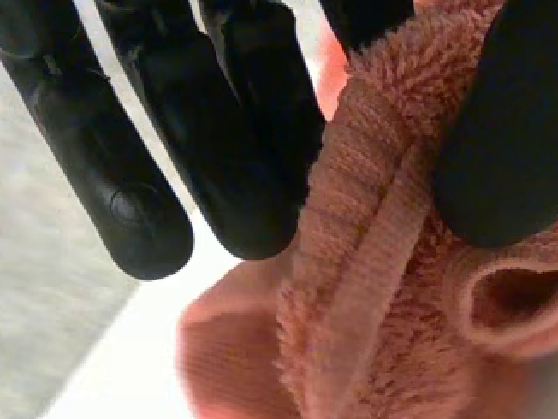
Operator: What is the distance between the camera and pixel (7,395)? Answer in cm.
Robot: 57.4
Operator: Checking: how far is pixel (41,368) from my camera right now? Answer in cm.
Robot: 59.2
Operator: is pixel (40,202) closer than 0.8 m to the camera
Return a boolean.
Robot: True
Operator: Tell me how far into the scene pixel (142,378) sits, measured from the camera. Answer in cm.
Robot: 43.0
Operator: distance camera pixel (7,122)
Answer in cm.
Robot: 62.8
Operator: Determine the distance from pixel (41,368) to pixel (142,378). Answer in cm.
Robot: 20.4
